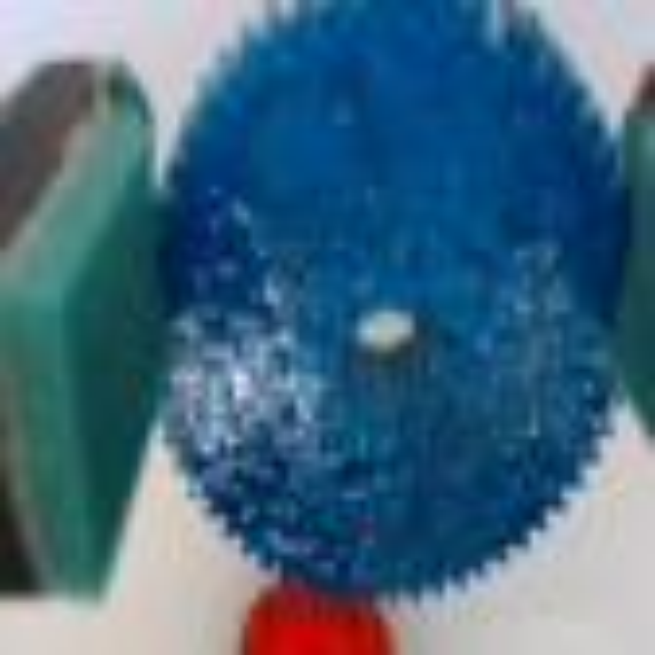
How far is the spot at <502, 580> away from the spot at <175, 495>, in mm? Answer in JSON.
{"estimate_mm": 205}
Please determine how far apart the spot at <549, 619> and the spot at <198, 596> are. (in mm) Answer in JSON.
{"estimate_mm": 229}
If I'm looking through this camera, how far away is the spot at <230, 11>, in mm? Answer in JSON.
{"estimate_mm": 242}
Give me the depth of the spot at <105, 612>. (in mm) Answer in JSON.
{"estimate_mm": 333}
The spot at <565, 27> is how far from the spot at <105, 612>, in mm? Answer in JSON.
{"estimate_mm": 423}
Would you say the spot at <175, 495> lies more than 500 millimeters from where the camera is? Answer in JSON.
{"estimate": false}
